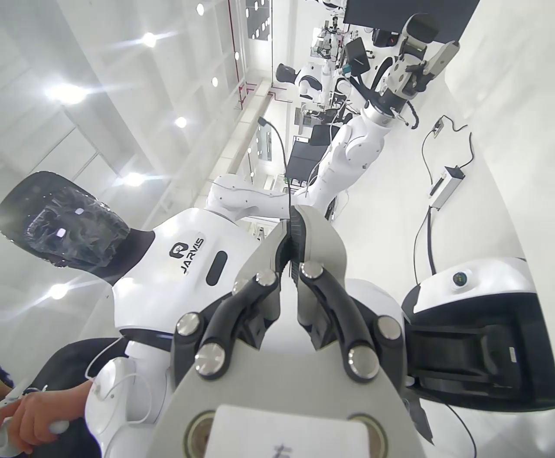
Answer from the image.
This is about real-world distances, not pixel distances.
[request] how far away is pixel x=448, y=77 from pixel x=292, y=36
[reply] As the crow flies, pixel x=292, y=36 to pixel x=448, y=77 is 6369 millimeters.
[request] What's the camera's distance to pixel x=79, y=358?
[reply] In this image, the depth of pixel x=79, y=358 is roughly 377 millimeters.
[request] Is the camera closer to pixel x=109, y=155 than to pixel x=162, y=330?
[reply] Nope
[request] At what distance from the camera does pixel x=141, y=182 appear?
[reply] The camera is separated from pixel x=141, y=182 by 3878 millimeters.
[request] Pixel x=292, y=36 is how far from the camera?
[reply] Pixel x=292, y=36 is at a depth of 5139 millimeters.
